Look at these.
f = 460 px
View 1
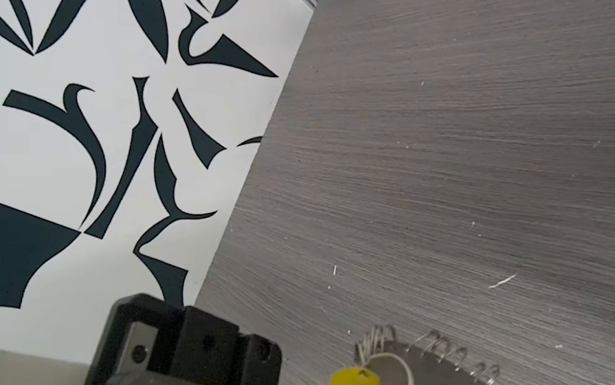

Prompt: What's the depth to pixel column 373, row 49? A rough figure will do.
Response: 59 cm

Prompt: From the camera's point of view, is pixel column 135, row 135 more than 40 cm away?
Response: yes

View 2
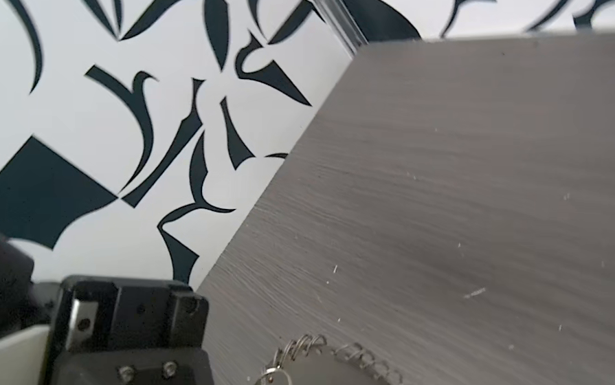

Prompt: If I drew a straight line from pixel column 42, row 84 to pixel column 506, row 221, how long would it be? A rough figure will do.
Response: 61 cm

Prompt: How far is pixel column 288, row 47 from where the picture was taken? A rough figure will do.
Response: 84 cm

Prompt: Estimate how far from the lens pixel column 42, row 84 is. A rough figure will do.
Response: 65 cm

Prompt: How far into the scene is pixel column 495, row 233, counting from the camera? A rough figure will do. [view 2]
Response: 45 cm

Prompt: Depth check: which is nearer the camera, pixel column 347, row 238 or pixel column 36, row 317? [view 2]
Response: pixel column 36, row 317

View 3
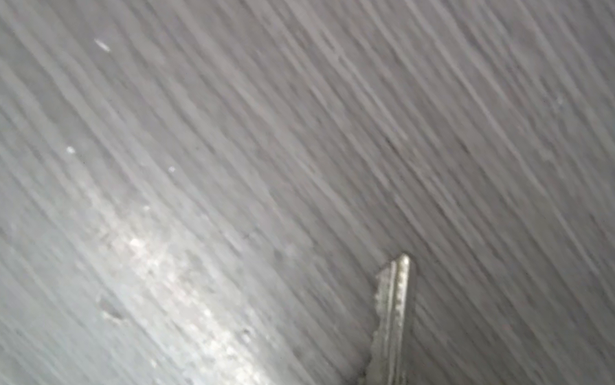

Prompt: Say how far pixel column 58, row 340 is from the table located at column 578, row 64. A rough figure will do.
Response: 13 cm

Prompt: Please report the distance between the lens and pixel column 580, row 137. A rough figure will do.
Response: 9 cm

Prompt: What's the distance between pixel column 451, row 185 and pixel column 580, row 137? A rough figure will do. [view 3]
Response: 3 cm

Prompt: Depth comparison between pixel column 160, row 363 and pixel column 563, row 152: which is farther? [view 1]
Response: pixel column 563, row 152

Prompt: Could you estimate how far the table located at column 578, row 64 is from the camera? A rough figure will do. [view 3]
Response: 9 cm

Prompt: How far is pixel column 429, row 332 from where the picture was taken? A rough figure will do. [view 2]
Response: 44 cm

